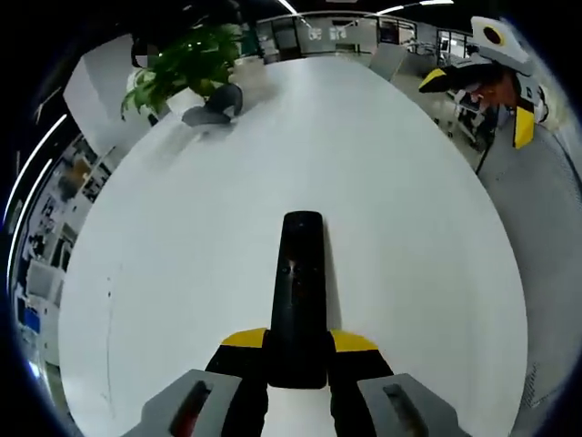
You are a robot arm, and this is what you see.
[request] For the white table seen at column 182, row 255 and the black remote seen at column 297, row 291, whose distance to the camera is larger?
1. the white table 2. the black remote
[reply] 1. the white table
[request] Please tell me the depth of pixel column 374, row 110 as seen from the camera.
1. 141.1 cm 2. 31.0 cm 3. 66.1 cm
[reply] 2. 31.0 cm
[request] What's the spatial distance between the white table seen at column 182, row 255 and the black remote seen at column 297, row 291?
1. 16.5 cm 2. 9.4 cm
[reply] 1. 16.5 cm
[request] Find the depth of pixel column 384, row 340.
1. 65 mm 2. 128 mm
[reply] 2. 128 mm
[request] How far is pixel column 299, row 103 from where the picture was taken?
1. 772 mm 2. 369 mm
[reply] 2. 369 mm
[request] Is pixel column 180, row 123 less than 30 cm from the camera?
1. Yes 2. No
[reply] 2. No
